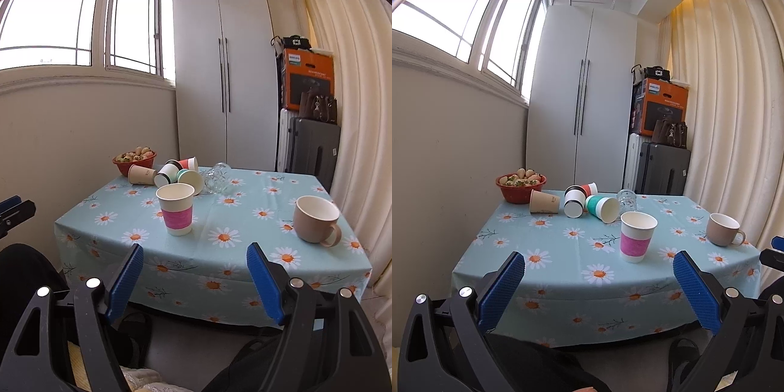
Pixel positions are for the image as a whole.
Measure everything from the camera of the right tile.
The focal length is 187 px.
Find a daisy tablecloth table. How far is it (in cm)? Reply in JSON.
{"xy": [569, 280], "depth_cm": 31.0}
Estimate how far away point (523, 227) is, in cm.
46.1
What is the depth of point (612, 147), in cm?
182.9
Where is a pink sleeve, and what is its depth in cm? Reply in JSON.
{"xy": [635, 246], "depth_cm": 35.5}
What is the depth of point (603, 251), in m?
0.41
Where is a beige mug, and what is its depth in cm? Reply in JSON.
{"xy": [723, 230], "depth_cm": 41.7}
